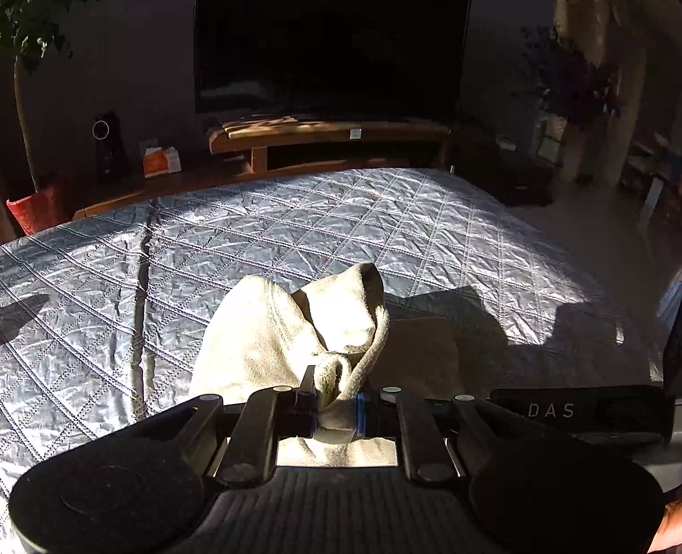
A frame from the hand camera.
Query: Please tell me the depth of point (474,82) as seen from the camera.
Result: 1418 mm.
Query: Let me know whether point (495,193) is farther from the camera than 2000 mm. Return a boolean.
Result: False
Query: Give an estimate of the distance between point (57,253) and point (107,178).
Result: 742 mm.
